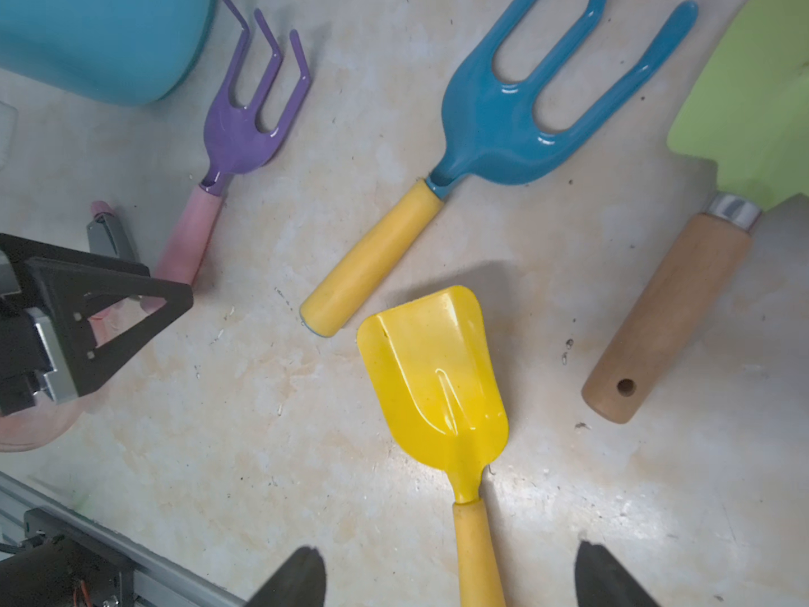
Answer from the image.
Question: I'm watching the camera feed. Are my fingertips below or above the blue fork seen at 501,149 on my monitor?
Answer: The fingertips appear below the blue fork seen at 501,149 in the frame.

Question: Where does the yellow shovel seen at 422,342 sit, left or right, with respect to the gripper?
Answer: My answer: left.

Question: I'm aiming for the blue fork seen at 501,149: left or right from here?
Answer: The blue fork seen at 501,149? right.

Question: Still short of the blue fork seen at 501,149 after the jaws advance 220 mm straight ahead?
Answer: no

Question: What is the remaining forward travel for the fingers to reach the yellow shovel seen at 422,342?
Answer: Something like 10.7 cm.

